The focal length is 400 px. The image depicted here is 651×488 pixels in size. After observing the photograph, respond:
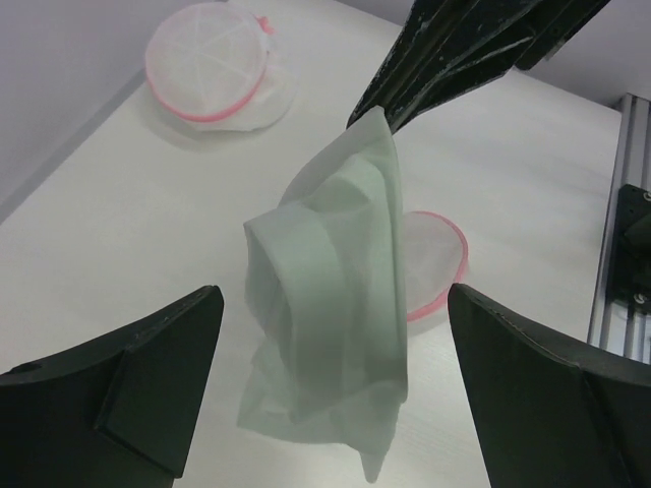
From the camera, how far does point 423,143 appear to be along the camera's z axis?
0.59m

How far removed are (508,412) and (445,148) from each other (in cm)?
54.1

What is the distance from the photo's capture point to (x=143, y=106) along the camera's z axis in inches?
22.47

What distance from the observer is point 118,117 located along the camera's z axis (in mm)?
559

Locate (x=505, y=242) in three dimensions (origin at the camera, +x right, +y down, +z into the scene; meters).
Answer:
(0.233, -0.003, 0.530)

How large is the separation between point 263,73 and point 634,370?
0.51m

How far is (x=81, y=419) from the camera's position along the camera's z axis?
0.228 ft

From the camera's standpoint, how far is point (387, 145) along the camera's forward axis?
5.11 inches

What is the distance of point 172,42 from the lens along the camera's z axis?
49.5cm

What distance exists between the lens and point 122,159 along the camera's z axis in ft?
1.73

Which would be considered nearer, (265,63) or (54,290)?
(54,290)

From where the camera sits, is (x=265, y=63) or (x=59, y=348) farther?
(x=265, y=63)

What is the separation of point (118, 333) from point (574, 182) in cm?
65.5

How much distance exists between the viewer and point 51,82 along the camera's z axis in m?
0.49

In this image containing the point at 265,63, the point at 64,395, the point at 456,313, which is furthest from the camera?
the point at 265,63

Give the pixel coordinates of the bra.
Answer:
(336,347)

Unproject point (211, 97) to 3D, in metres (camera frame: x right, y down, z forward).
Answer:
(-0.150, -0.185, 0.494)

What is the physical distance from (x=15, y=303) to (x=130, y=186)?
0.18 m
